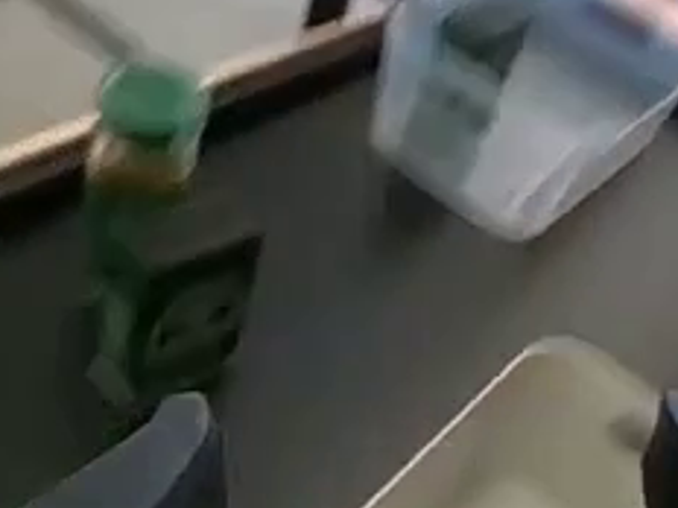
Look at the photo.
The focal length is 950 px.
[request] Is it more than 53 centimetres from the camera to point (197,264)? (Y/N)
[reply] N
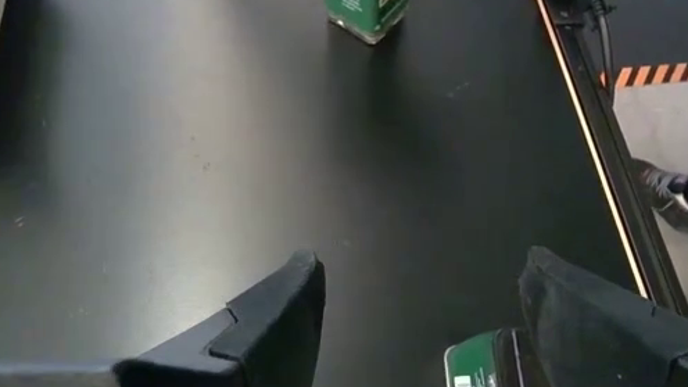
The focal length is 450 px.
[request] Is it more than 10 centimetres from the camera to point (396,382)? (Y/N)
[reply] Y
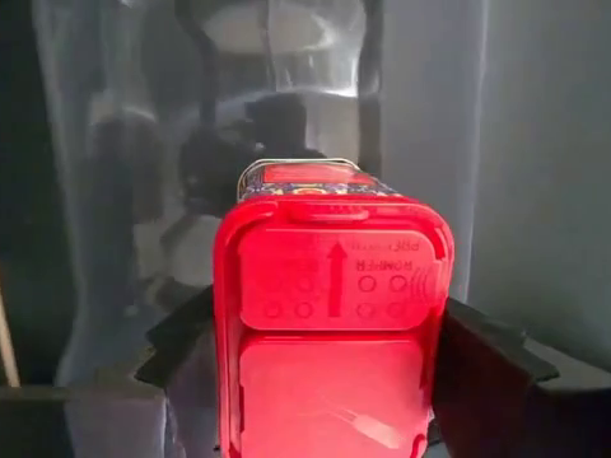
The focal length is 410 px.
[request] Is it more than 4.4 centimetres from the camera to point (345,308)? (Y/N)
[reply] Y
